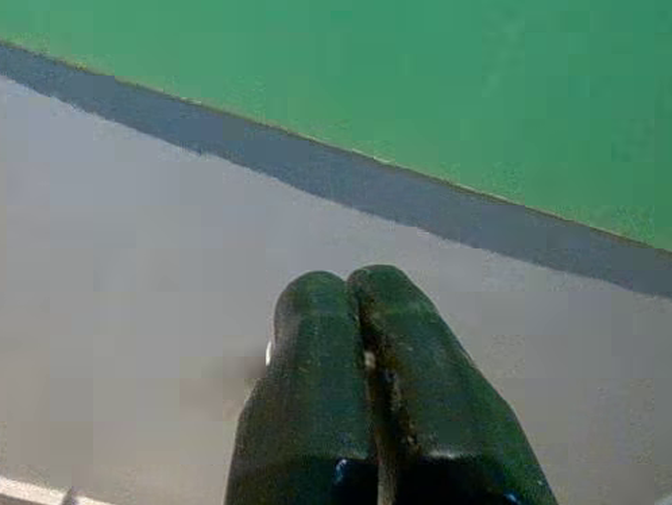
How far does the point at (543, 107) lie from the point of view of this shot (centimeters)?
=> 25.6
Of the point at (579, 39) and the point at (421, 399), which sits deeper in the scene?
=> point at (579, 39)
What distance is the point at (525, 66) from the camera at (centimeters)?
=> 24.6
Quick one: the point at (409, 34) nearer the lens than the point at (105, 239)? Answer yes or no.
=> yes
